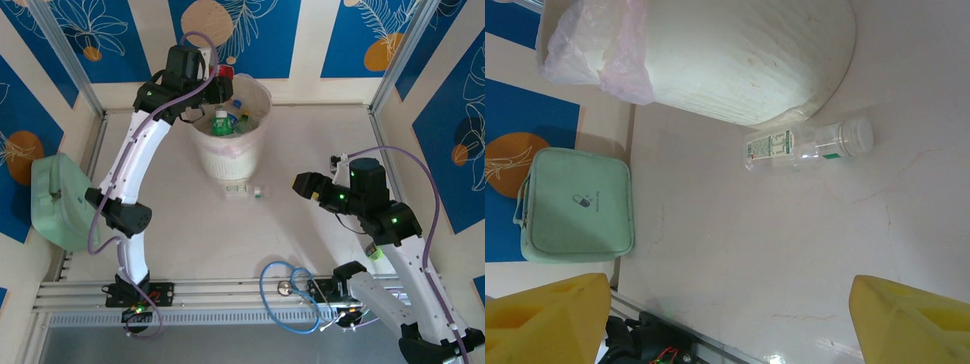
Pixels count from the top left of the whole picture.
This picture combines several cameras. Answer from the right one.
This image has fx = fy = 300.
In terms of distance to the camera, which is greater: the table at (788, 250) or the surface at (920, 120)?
the table at (788, 250)
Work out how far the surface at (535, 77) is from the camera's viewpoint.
73.9 centimeters
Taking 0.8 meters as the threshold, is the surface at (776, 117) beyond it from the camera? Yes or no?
no
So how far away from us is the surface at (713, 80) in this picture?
28.2 centimeters
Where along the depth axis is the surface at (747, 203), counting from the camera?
47.0 centimeters
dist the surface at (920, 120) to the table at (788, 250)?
21.8 centimeters
